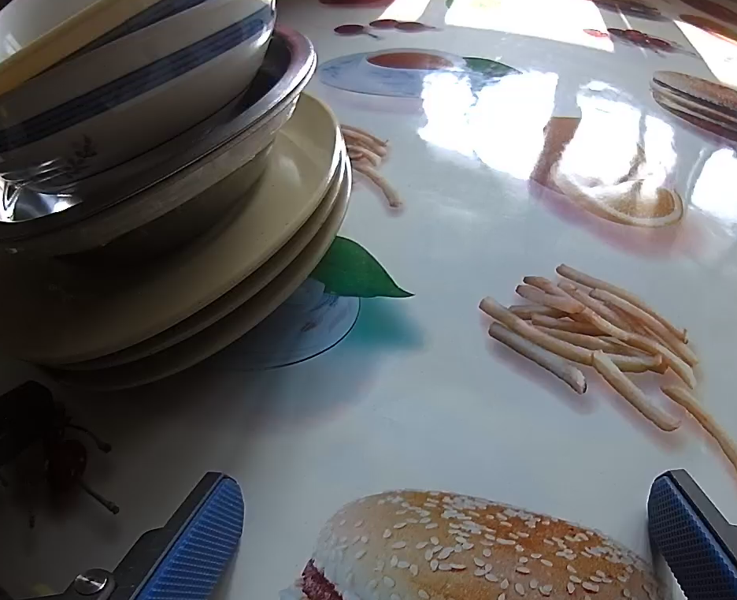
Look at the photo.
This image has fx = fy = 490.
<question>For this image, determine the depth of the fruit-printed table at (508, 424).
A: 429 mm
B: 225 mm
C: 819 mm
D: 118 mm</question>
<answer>D</answer>
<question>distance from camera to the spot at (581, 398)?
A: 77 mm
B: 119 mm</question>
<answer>B</answer>
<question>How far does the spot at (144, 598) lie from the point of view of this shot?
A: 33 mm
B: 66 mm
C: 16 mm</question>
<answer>B</answer>
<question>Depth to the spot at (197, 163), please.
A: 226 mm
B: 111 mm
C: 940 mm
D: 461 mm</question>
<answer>B</answer>
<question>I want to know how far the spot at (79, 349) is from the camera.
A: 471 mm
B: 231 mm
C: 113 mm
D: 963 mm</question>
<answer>C</answer>
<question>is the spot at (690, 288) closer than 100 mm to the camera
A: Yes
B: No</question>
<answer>B</answer>
